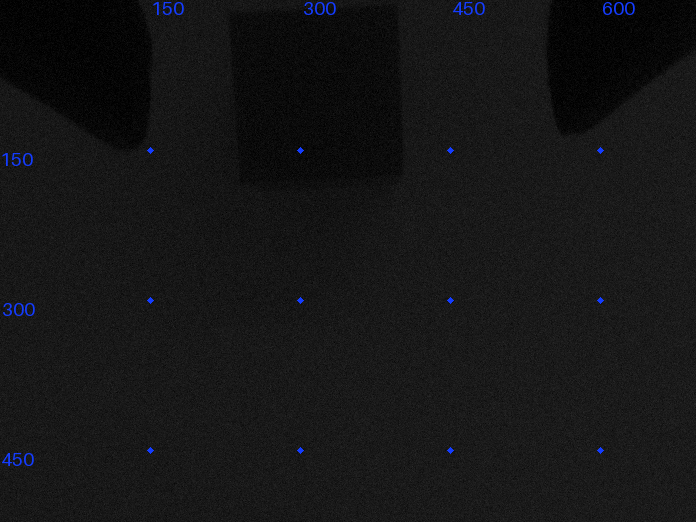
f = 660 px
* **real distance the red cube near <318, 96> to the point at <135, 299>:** 0.117 m.
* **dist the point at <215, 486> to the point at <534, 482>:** 0.127 m.
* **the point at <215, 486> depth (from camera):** 0.264 m.
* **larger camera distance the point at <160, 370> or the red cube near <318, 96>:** The point at <160, 370>.
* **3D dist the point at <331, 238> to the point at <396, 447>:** 0.087 m.
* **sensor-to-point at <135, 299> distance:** 0.257 m.
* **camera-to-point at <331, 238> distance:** 0.251 m.
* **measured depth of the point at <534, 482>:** 0.261 m.
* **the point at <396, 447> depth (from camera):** 0.262 m.
